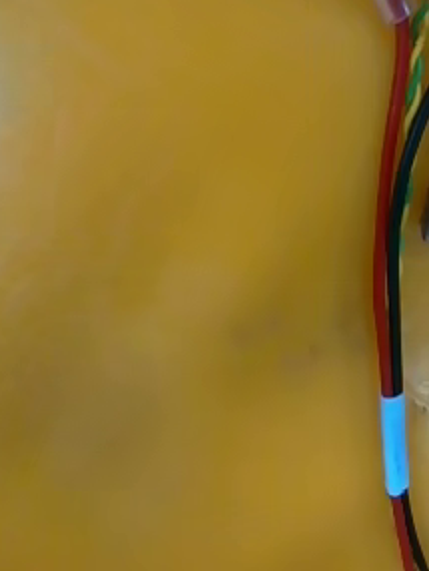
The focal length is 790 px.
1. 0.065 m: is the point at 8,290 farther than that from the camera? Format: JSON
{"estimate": true}
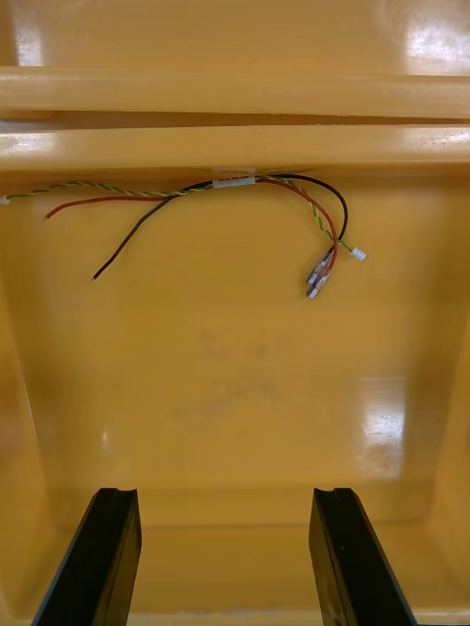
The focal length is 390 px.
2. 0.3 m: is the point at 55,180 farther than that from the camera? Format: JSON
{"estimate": false}
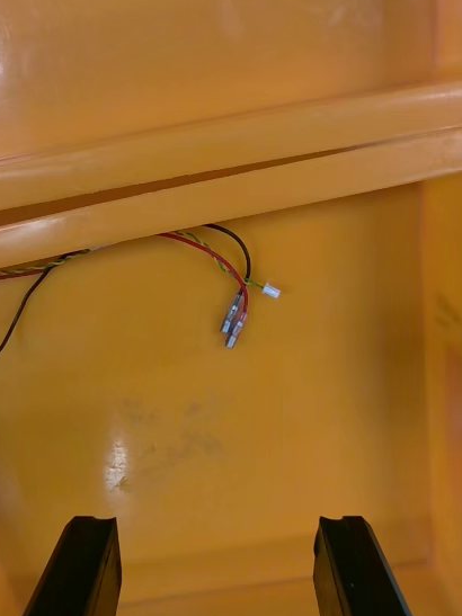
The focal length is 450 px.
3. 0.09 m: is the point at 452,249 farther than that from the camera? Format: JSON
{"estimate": true}
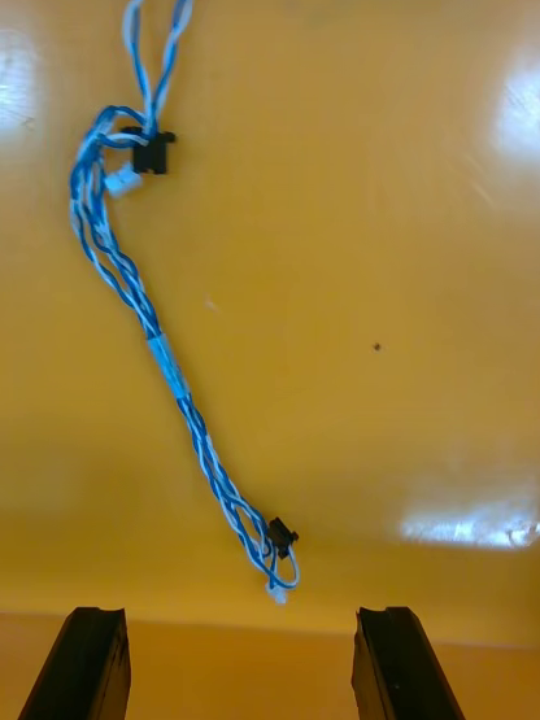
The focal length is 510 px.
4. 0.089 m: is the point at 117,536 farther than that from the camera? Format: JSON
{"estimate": true}
